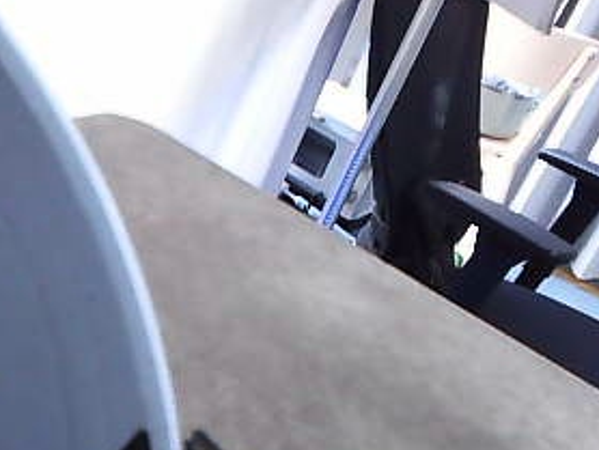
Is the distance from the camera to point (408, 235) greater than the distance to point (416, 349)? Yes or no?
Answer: Yes.
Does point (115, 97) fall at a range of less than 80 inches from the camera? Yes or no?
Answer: Yes.
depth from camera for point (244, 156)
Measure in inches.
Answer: About 61.4 inches from the camera.
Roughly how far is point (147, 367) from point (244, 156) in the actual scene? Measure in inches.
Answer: ~57.0 inches
